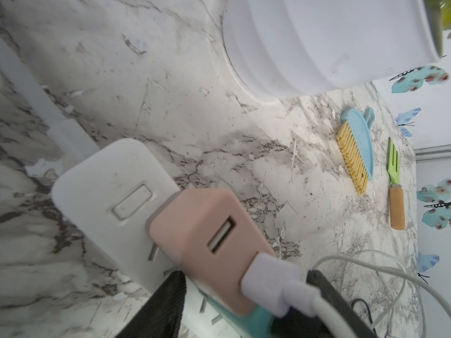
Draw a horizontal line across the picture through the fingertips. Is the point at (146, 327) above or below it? below
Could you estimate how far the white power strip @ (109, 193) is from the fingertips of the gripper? 69 mm
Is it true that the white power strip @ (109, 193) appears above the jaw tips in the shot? yes
